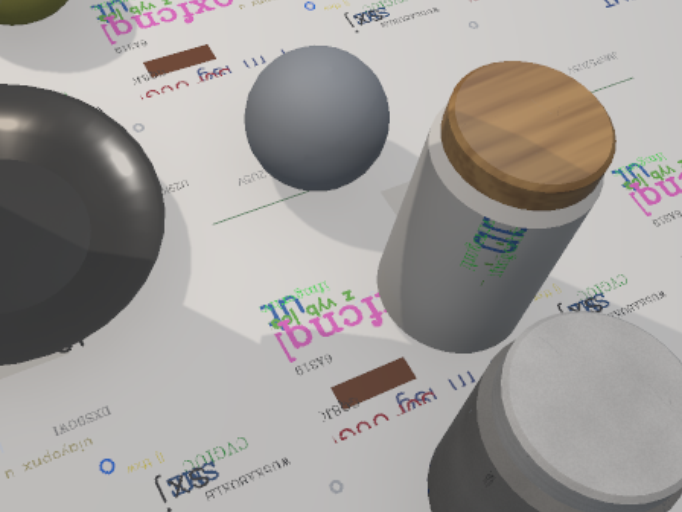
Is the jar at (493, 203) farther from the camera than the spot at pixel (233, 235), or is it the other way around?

the spot at pixel (233, 235)

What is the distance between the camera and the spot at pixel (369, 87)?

Around 45.5 cm.

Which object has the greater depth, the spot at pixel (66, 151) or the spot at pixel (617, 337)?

The more distant is the spot at pixel (66, 151).

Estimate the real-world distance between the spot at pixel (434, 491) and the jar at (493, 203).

Estimated: 11.6 cm.

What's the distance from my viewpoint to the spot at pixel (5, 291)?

43.2 cm from the camera.

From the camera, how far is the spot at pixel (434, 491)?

I'd estimate 40.6 cm.

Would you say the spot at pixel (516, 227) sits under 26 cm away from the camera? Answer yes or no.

No.

